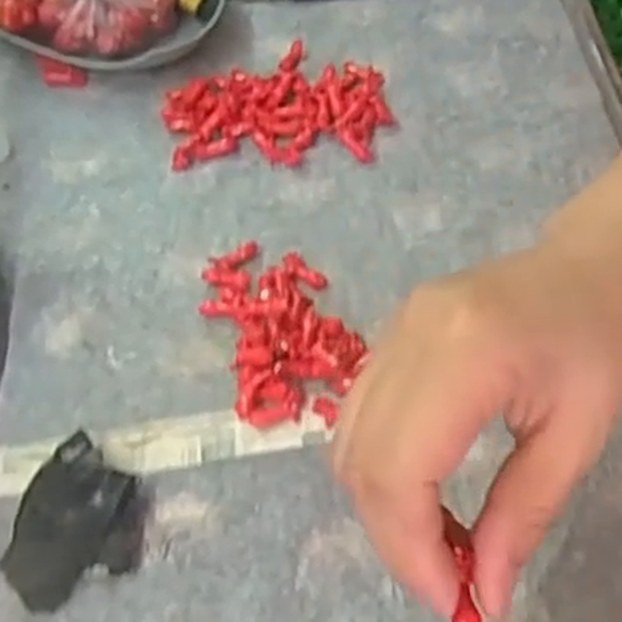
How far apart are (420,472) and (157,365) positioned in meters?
0.200

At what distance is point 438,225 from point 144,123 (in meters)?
0.171

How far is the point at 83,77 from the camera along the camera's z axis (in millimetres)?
501

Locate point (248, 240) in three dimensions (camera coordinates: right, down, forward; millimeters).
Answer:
(-28, -33, 428)

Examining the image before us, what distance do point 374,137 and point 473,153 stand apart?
50mm

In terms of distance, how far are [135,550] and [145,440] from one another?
4.3 centimetres

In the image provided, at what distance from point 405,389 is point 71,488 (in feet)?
0.574

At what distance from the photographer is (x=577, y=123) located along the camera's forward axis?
44.3cm

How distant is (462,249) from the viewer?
41.1cm

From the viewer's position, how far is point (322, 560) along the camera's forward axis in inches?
13.64

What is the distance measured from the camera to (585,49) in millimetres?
476

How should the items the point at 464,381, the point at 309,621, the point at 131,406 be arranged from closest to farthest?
the point at 464,381 → the point at 309,621 → the point at 131,406

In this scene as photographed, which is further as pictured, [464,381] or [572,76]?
[572,76]

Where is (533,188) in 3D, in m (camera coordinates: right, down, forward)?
(0.105, -0.058, 0.426)

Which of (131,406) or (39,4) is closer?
(131,406)

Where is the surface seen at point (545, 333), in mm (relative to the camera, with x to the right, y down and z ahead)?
(60, 6, 234)

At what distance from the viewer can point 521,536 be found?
0.785 ft

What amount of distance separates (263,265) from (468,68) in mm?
157

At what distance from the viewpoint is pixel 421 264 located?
412 mm

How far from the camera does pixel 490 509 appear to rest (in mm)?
244

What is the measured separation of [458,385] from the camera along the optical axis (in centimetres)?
22.7

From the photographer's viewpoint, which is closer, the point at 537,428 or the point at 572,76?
the point at 537,428

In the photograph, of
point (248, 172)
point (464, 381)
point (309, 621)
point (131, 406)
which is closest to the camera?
point (464, 381)
